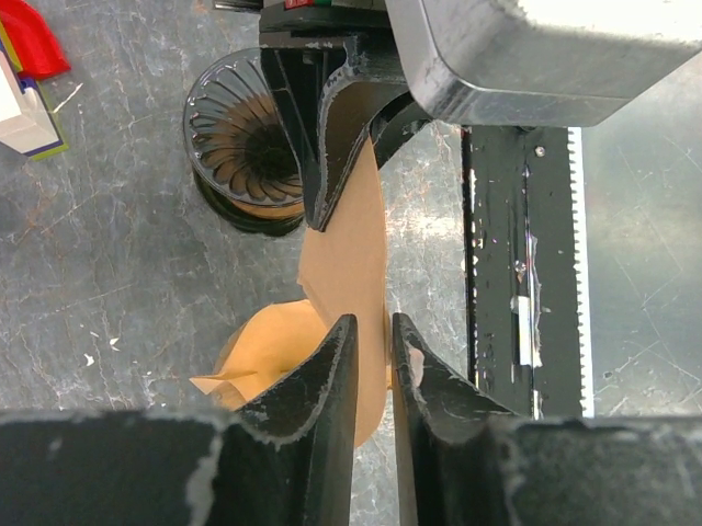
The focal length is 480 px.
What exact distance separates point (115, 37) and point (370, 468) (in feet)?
1.564

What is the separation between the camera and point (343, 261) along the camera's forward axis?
192mm

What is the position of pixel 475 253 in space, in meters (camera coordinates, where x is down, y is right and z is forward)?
(-0.010, 0.128, 0.480)

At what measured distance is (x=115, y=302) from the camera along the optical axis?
440 millimetres

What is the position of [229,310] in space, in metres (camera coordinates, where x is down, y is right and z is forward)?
(0.044, -0.112, 0.449)

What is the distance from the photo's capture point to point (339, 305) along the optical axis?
0.662ft

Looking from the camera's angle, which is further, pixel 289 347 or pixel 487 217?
pixel 487 217

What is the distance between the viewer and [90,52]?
1.511 feet

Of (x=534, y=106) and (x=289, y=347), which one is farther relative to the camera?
(x=289, y=347)

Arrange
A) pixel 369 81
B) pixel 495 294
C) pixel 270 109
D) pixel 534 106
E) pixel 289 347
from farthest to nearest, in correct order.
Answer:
pixel 495 294 → pixel 270 109 → pixel 289 347 → pixel 369 81 → pixel 534 106

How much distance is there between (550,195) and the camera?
49.2 centimetres

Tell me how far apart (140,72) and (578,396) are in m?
0.539

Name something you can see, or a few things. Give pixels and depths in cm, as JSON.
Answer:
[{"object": "empty dripper", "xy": [242, 141], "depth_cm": 36.2}, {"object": "filter", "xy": [347, 253], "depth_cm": 18.8}]

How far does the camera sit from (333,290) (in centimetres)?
20.6

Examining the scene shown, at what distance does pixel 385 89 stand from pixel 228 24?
0.415m

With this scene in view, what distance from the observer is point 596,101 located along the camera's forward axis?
0.075m

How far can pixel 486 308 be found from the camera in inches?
18.70

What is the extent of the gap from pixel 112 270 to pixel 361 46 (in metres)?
0.396
